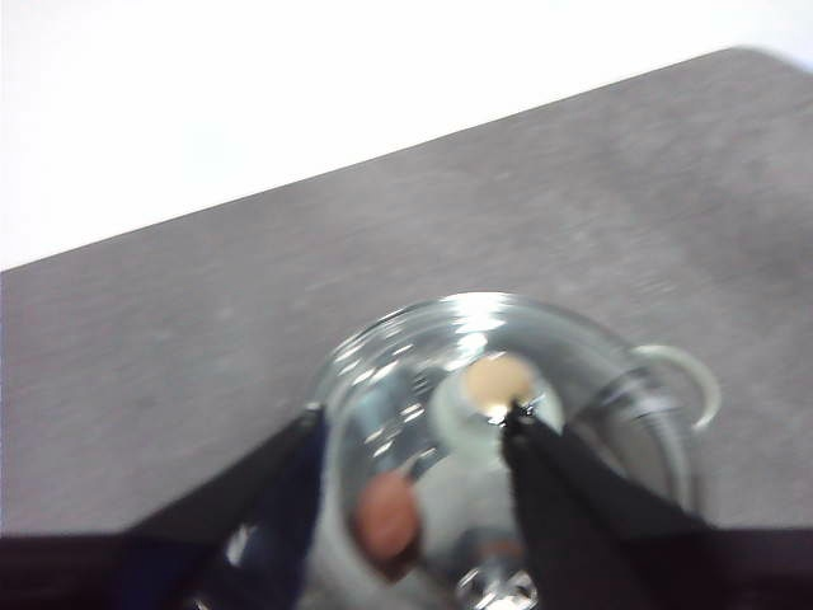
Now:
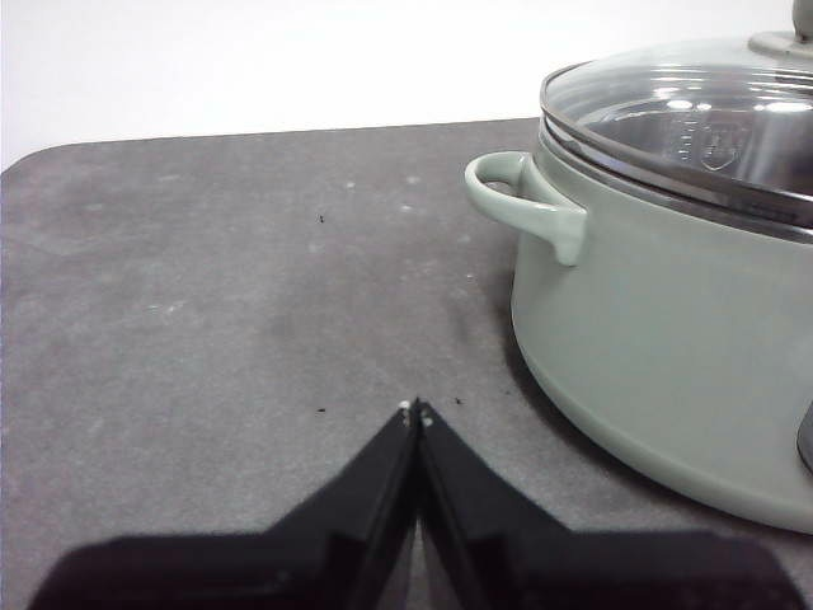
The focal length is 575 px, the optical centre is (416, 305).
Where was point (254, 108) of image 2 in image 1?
[42, 234]
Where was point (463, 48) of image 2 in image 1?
[245, 131]
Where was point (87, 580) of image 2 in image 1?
on the gripper
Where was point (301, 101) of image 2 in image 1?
[91, 215]
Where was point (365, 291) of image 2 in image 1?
hidden
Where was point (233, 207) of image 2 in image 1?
[54, 403]
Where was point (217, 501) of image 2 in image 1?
out of view
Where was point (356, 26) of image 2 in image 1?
[125, 137]
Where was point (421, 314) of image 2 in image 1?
hidden
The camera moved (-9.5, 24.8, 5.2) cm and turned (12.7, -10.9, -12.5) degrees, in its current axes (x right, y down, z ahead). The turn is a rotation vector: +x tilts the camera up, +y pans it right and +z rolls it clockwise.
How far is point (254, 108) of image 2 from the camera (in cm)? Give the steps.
Same point in image 1: (42, 234)
Lens distortion: small
Without the rotation = (42, 234) rotated by (-12.7, 10.9, 12.5) degrees = (194, 302)
Shift in y = 302 - 108 = 194 px
Pixels from centre = 302 - 305 = -3 px
Depth = (focal length * move down - pixels from centre * move ahead) / shift = (575 * 24.8 - (-3) * 5.2) / 194 = (14260 - (-15.6)) / 194 = 14275.6 / 194 = 73.6 cm
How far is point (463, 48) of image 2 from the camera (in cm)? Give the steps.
Same point in image 1: (245, 131)
Lens distortion: small
Without the rotation = (245, 131) rotated by (-12.7, 10.9, 12.5) degrees = (388, 247)
Shift in y = 247 - 48 = 199 px
Pixels from centre = 247 - 305 = -58 px
Depth = (focal length * move down - pixels from centre * move ahead) / shift = (575 * 24.8 - (-58) * 5.2) / 199 = (14260 - (-301.6)) / 199 = 14561.6 / 199 = 73.2 cm
